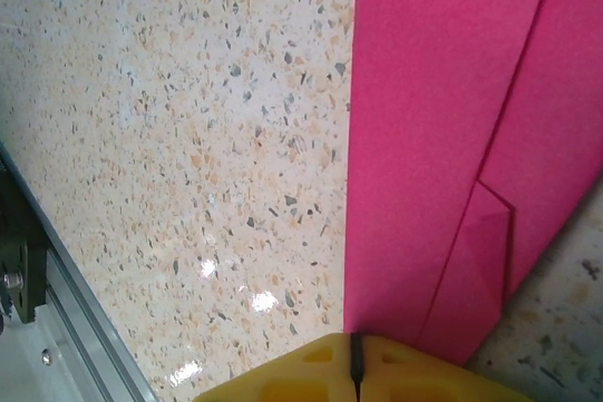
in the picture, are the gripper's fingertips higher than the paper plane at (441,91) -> No.
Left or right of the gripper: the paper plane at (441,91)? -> Right, as far as I can tell.
